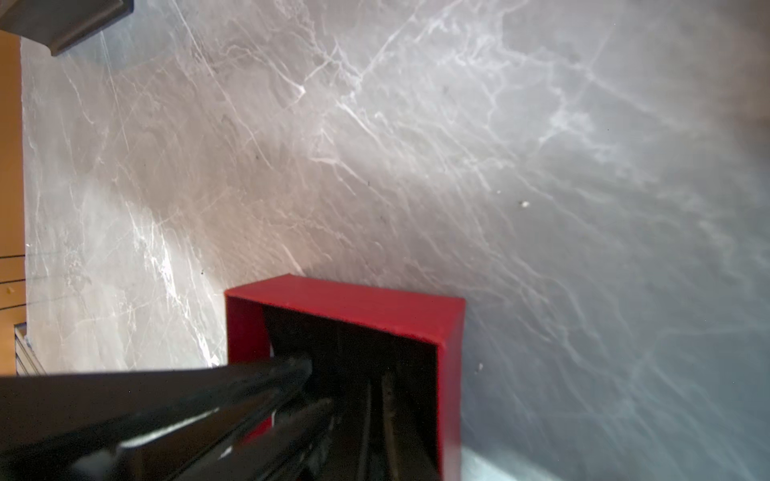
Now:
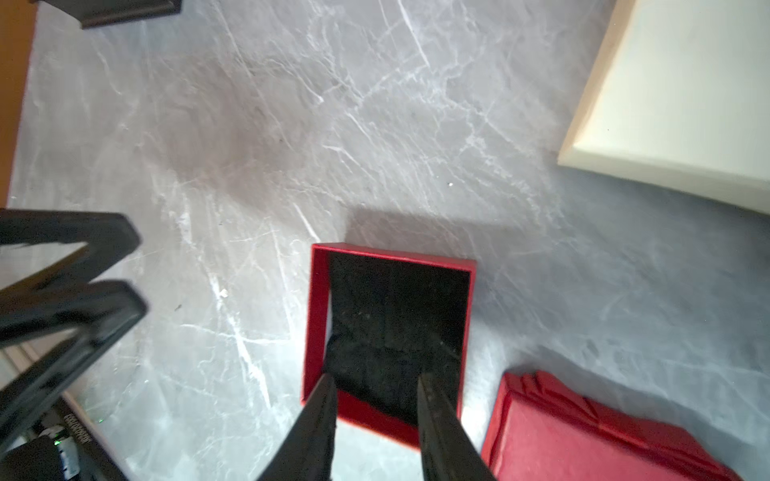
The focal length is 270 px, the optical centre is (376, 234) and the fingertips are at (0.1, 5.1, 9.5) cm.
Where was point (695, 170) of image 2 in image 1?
out of view
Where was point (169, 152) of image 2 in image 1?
[142, 185]
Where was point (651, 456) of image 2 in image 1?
out of view
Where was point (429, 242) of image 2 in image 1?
[493, 304]
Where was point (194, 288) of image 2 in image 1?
[185, 351]
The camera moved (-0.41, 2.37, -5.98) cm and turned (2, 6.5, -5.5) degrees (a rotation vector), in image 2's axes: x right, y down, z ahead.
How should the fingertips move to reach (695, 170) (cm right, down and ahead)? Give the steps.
Match in image 1: out of view, so can't triangulate
Depth by eye ≈ 8.5 cm
Right of the camera = (x - centre x) · depth / focal length = (695 - 376) · 8.5 / 270 = 10.0 cm
Down from the camera = (y - centre y) · depth / focal length = (170 - 234) · 8.5 / 270 = -2.0 cm
Offset = (right, down, depth) - fingertips = (10.0, -2.0, 8.5) - (0.1, 5.1, 9.5) = (9.9, -7.1, -1.0) cm
Is that point where the fingertips would close? no
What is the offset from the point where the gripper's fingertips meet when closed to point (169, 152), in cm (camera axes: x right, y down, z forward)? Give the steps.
Match in image 1: (142, 185)
Lens distortion: small
Without the rotation = (142, 185) rotated by (-2, -6.5, 5.5) degrees = (91, 164)
Parallax in x = 91 - 169 = -78 px
Pixels from centre = 91 - 376 = -285 px
Depth = (focal length · move right - pixels from centre · move ahead) / parallax = (270 · (-0.41) - (-285) · (-5.98)) / (-78) = (-110.7 - 1704.3) / (-78) = -1815 / (-78) = 23.3 cm
Right of the camera ≈ -18.0 cm
Down from the camera ≈ -6.6 cm
Offset = (right, down, depth) - fingertips = (-18.0, -6.6, 23.3) - (0.1, 5.1, 9.5) = (-18.1, -11.7, 13.8) cm
Is that point where the fingertips would close? no
